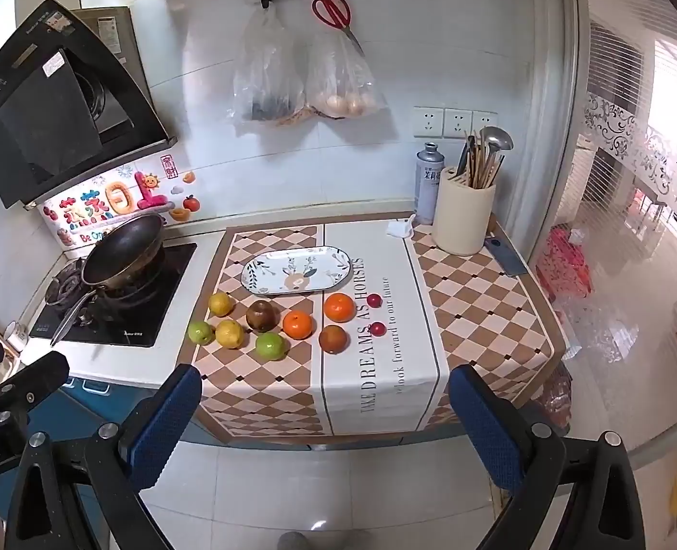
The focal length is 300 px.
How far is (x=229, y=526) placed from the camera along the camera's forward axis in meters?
0.846

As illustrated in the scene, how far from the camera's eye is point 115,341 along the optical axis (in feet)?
2.042

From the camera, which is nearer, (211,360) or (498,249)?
(211,360)

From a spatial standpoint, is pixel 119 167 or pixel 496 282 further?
pixel 119 167

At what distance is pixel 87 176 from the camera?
0.644 m

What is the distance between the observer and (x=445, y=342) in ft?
1.893

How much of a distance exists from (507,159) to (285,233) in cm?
73.1

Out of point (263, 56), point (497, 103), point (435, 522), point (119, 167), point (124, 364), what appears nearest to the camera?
point (263, 56)

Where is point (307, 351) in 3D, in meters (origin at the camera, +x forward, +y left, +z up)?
(0.591, 0.062, -0.157)

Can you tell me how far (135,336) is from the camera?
63.2 centimetres

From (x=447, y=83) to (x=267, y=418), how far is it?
968 millimetres

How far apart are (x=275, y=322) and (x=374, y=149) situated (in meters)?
0.543

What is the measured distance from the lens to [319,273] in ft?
2.444

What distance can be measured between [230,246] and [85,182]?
2.112 ft

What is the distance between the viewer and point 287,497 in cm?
95.6

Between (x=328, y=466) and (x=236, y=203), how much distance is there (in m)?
1.080

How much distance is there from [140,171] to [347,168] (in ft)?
2.187

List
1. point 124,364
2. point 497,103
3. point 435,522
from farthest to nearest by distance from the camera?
1. point 435,522
2. point 497,103
3. point 124,364

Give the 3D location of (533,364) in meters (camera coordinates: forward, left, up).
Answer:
(0.533, -0.434, -0.193)

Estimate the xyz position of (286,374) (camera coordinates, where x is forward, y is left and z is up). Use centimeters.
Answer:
(55.4, 10.1, -19.5)

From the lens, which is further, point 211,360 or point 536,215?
point 536,215

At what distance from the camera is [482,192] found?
2.045 feet

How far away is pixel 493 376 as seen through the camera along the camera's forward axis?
54.2 centimetres
